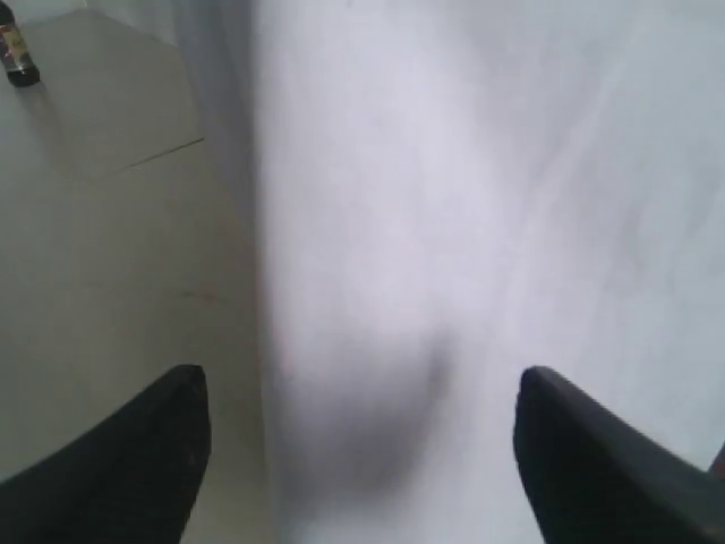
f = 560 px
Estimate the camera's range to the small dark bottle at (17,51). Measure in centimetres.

Close to 114.5 cm.

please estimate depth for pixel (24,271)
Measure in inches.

24.9 in or so.

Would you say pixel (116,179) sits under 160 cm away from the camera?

Yes.

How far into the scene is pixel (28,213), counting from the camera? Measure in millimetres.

Around 733 mm.

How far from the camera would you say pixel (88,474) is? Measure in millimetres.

About 75 mm from the camera.

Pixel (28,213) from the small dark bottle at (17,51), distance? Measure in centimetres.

About 60.6 cm apart.

